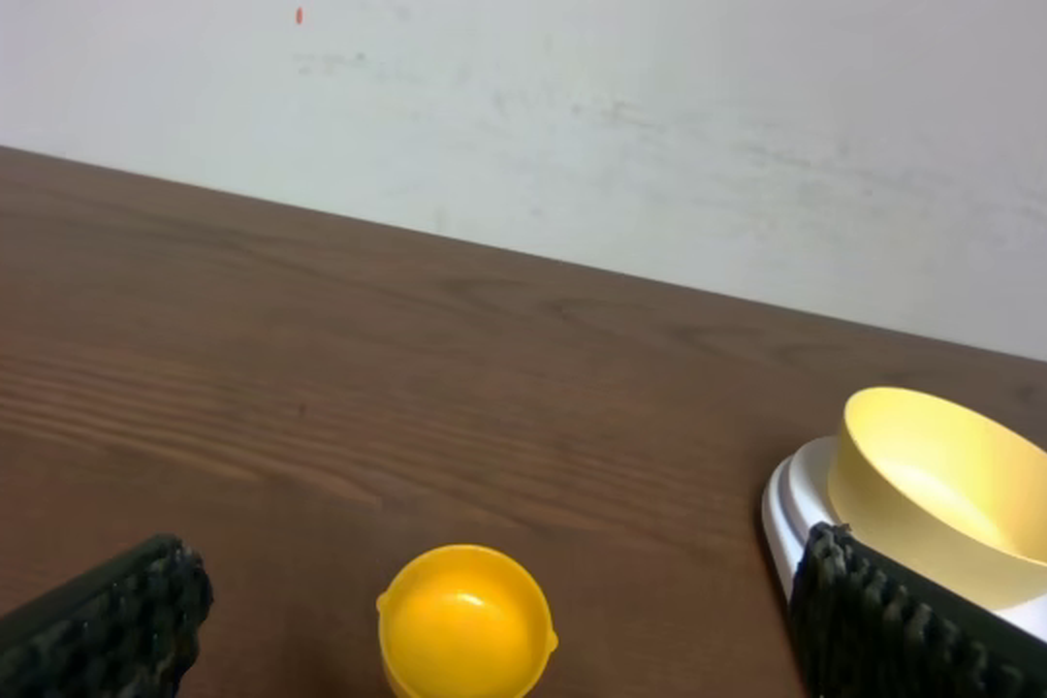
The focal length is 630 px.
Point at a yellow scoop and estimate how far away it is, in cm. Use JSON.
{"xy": [468, 638], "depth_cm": 25.2}
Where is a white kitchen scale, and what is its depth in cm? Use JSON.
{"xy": [1046, 617], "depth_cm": 28.9}
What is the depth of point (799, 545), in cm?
31.1
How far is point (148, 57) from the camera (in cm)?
53.7
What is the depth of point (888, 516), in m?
0.276
